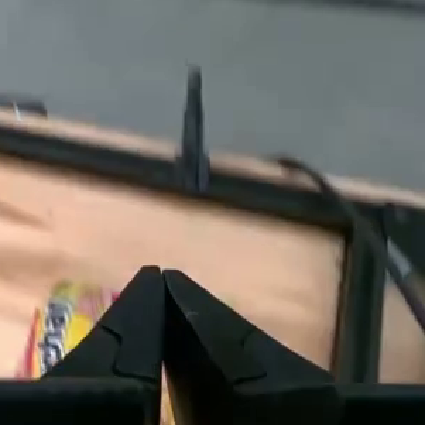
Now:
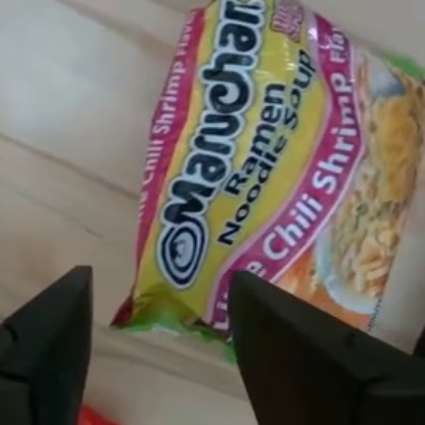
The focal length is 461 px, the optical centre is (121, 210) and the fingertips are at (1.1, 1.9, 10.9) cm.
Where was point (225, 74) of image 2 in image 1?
[47, 343]
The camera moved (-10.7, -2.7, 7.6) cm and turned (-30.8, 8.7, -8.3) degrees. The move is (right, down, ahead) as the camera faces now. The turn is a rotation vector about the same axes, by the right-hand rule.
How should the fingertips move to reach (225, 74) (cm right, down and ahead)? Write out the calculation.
In image 1: (47, 343)
Lens distortion: small
With the camera's turn undone = (47, 343) rotated by (30.8, -8.7, 8.3) degrees = (-29, 71)
Disparity in x = -29 - 225 = -254 px
Pixels from centre = -29 - 121 = -150 px
Depth = (focal length · move right - pixels from centre · move ahead) / disparity = (461 · (-10.7) - (-150) · 7.6) / (-254) = (-4932.7 - (-1140)) / (-254) = -3792.7 / (-254) = 14.9 cm
Right of the camera = (x - centre x) · depth / focal length = (225 - 121) · 14.9 / 461 = 3.4 cm
Down from the camera = (y - centre y) · depth / focal length = (74 - 210) · 14.9 / 461 = -4.4 cm
From the fingertips = (right, down, depth) - fingertips = (3.4, -4.4, 14.9) - (1.1, 1.9, 10.9) = (2.3, -6.3, 4.0) cm
Between the fingers? no
